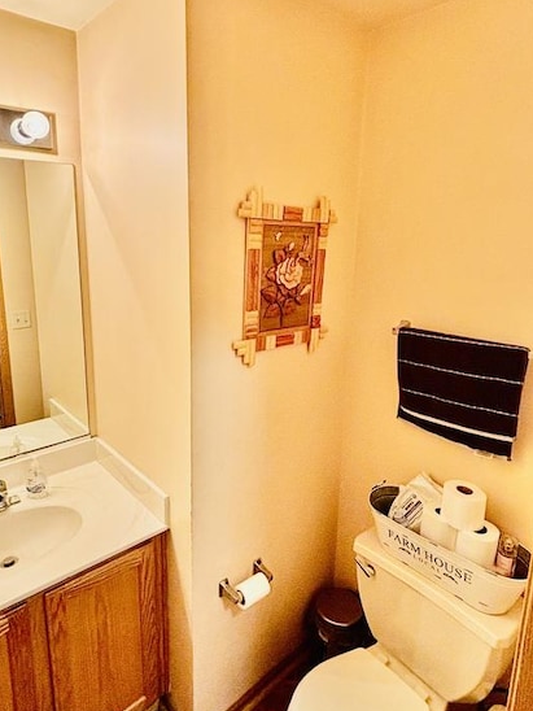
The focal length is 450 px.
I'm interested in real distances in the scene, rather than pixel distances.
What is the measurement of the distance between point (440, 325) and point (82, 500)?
1440mm

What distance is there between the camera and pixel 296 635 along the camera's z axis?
1968 millimetres

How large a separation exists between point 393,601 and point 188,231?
135 cm

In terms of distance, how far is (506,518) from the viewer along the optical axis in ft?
4.86

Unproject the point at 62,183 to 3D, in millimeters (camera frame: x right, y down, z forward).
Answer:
(-786, -669, 1631)

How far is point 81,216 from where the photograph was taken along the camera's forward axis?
65.6 inches

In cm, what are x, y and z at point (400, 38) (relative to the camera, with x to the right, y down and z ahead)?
(45, -108, 144)

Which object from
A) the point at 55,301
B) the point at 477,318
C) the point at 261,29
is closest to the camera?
the point at 261,29

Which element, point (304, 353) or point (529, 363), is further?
point (304, 353)

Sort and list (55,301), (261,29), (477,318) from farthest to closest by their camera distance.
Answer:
(55,301) → (477,318) → (261,29)

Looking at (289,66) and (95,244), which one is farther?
(95,244)

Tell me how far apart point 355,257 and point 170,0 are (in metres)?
1.04

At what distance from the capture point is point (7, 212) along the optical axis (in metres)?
1.58

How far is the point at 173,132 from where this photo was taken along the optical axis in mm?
1152

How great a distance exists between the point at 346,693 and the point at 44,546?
112 centimetres

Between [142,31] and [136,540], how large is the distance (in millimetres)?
1545

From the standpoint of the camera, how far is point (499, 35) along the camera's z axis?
1238 millimetres

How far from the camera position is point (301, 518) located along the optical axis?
182 centimetres

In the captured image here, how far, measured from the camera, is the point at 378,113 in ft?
5.09

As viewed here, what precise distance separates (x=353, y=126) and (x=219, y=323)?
2.93 feet

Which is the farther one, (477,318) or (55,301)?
(55,301)

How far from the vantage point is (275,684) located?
1.92 metres

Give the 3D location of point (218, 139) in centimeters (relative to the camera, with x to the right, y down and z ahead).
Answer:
(-13, -60, 117)
